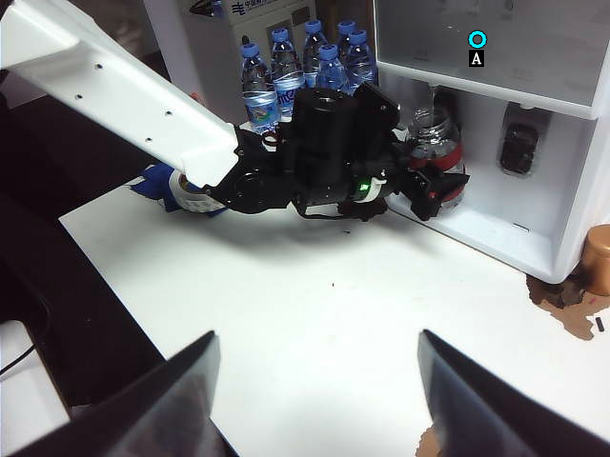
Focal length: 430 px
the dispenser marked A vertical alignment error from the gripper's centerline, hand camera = 2cm up
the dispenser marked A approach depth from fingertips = 36cm
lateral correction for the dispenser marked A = Right
